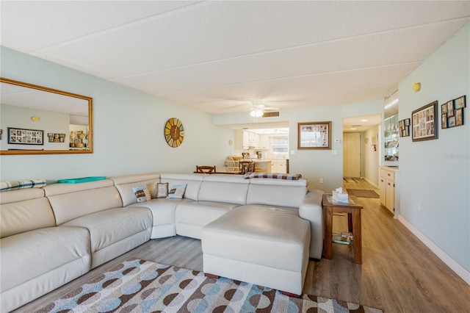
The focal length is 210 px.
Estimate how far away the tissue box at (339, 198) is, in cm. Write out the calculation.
Edges: (332, 195), (348, 199)
Physical size ≈ 19.2 cm
Size in pixels = √((348 − 332)² + (199 − 195)²) = 16 px
Distance = focal length × physical size / size in pixels = 210 × 19.2 / 16 = 252.0 cm
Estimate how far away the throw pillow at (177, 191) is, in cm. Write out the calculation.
Edges: (167, 197), (186, 184)
Physical size ≈ 38.1 cm
Size in pixels = √((186 − 167)² + (197 − 184)²) = 23 px
Distance = focal length × physical size / size in pixels = 210 × 38.1 / 23 = 347.9 cm
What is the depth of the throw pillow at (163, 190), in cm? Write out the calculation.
Edges: (162, 182), (162, 198)
Physical size ≈ 25.5 cm
Size in pixels = 198 − 182 = 16 px
Distance = focal length × physical size / size in pixels = 210 × 25.5 / 16 = 334.7 cm
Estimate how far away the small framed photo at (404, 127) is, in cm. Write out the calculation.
Edges: (404, 119), (405, 136)
Physical size ≈ 28.2 cm
Size in pixels = √((405 − 404)² + (136 − 119)²) = 17 px
Distance = focal length × physical size / size in pixels = 210 × 28.2 / 17 = 348.4 cm
